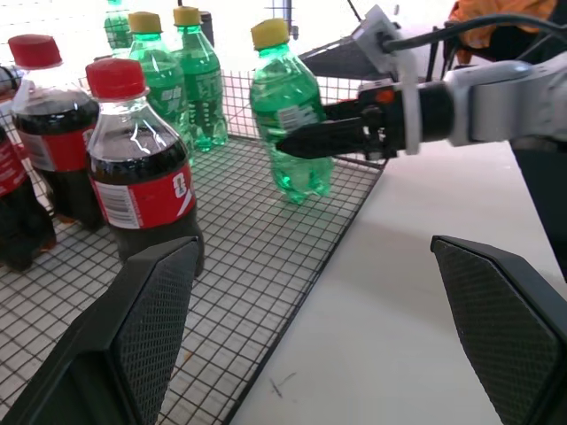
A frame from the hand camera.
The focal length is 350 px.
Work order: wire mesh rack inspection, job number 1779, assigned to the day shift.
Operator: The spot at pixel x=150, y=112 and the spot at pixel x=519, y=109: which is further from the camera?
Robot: The spot at pixel x=519, y=109
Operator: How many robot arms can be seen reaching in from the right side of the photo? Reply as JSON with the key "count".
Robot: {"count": 1}
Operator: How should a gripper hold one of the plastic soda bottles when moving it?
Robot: Grip it gently around the middle and keep it upright so it isn't crushed or dropped.
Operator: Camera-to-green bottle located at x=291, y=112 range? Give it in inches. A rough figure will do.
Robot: 11 inches
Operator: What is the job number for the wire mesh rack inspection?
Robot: Job number 1779
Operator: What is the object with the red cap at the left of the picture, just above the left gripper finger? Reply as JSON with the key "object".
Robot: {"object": "bottle of dark soda"}
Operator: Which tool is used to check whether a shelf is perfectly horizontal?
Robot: A spirit level
